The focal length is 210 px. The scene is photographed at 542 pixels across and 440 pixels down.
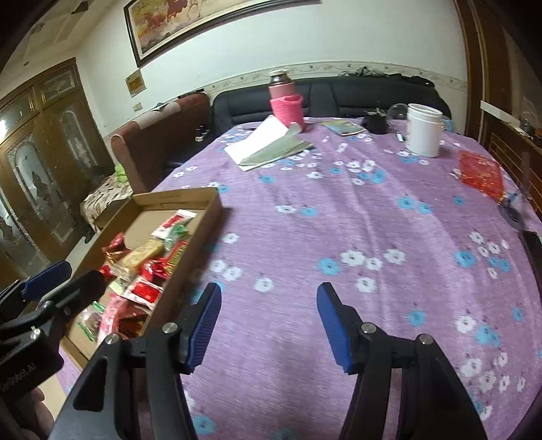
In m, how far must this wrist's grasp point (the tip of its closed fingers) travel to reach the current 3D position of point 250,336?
0.07

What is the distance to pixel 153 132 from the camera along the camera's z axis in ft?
3.75

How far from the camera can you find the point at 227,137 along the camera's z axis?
59.8cm

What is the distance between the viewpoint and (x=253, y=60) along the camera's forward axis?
1.27m

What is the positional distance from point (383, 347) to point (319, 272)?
0.15m

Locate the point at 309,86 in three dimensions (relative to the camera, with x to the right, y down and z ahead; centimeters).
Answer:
(29.3, -102.9, 117.0)

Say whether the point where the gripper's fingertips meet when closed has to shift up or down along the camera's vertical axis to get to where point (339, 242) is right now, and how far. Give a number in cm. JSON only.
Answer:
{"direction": "up", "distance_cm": 2.6}

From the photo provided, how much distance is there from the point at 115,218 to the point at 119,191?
5.767 ft

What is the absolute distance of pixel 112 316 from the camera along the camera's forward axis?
0.585 feet

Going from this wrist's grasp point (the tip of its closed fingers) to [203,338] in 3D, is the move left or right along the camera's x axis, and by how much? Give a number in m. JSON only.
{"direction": "left", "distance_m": 0.029}

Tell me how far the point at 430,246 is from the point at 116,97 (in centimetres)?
319.1

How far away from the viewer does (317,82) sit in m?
1.15

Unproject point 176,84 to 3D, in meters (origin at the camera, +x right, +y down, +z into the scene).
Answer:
(-0.904, -1.481, 1.532)

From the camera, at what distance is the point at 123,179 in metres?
1.78

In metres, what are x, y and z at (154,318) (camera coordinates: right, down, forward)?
(-0.109, 0.082, 0.168)

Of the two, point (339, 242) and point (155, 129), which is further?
point (155, 129)

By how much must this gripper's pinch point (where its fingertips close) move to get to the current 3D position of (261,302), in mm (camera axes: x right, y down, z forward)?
(-7, 32, 69)

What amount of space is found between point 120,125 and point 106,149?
56.1 centimetres

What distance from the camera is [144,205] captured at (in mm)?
355

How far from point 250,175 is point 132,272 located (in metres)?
0.26

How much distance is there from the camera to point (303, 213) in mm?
280

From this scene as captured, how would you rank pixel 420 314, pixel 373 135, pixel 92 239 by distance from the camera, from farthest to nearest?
1. pixel 92 239
2. pixel 373 135
3. pixel 420 314

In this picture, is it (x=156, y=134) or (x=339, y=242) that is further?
(x=156, y=134)

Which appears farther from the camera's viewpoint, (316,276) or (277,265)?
(277,265)

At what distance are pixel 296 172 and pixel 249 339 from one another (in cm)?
28.0

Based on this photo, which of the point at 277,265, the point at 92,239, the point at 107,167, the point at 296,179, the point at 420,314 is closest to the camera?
the point at 420,314

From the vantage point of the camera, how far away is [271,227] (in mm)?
271
